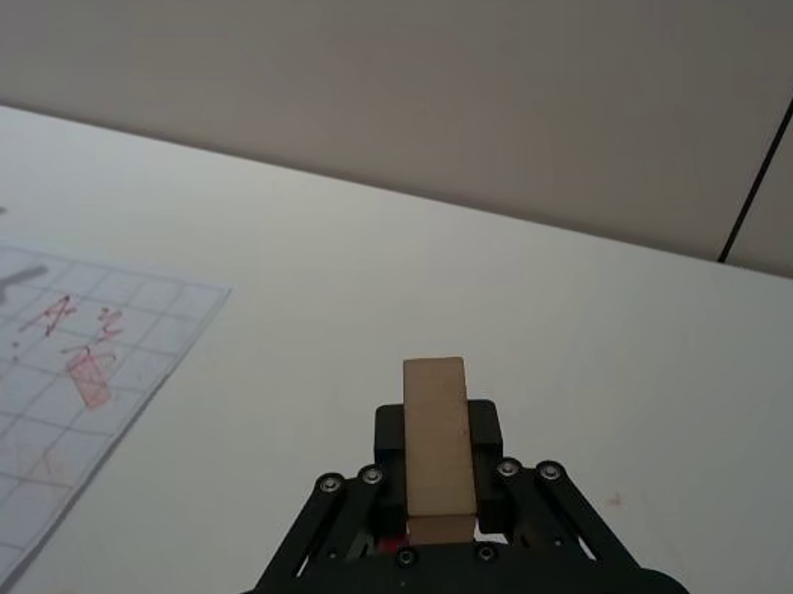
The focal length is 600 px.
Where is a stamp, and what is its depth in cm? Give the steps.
Position in the image: (435, 426)
Opposite edges: (405, 452), (470, 448)
Size in pixels = √((470 − 405)² + (452 − 448)²) = 65 px
Physical size ≈ 1.6 cm
Depth = focal length × physical size / size in pixels = 600 × 1.6 / 65 = 14.8 cm
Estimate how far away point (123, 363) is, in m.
0.31
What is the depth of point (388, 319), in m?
0.36
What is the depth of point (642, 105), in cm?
42.8
